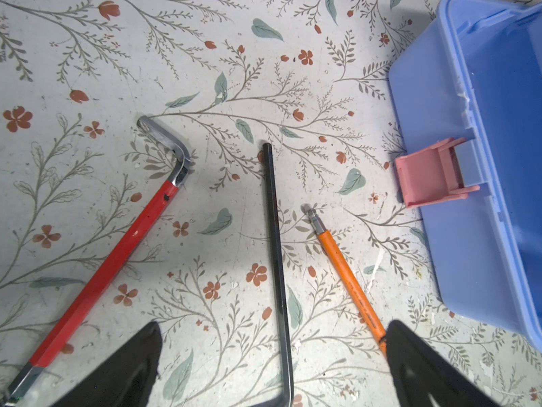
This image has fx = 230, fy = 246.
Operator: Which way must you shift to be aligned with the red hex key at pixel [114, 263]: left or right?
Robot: Left.
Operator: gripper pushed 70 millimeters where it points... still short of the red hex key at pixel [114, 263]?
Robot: No.
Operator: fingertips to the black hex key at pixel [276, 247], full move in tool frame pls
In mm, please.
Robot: Right: 5 millimeters / down: 24 millimeters / forward: 89 millimeters.
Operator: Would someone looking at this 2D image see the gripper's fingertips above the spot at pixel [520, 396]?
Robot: Yes.
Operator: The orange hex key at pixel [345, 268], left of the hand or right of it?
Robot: Right.
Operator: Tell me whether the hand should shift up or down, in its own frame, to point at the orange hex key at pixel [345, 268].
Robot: Down.
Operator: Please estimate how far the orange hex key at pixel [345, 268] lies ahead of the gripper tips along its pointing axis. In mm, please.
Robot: 88 millimeters.
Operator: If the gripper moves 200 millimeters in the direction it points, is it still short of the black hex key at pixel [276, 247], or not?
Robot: No.
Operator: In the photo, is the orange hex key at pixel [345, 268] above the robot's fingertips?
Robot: Yes.
